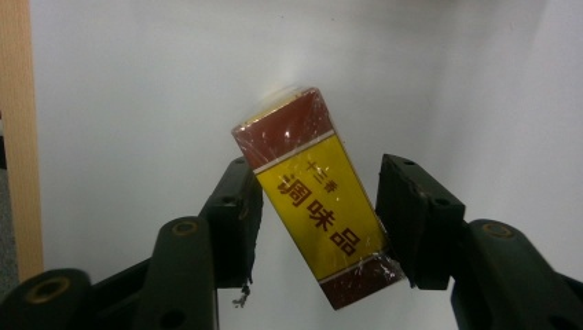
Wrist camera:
### Of the surface at (525, 195) and the surface at (437, 197), is the latter farther from the camera? True or false?
False.

### Is the distance from the camera to the small box seen at (312, 193) greater than the distance to the surface at (464, 268)? True or false?
True.

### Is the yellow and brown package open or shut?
The package is shut.

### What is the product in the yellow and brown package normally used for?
It is normally used for seasoning food.

### Please report the distance between the lens and the surface at (402, 131).
199 mm.

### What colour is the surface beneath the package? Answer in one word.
White

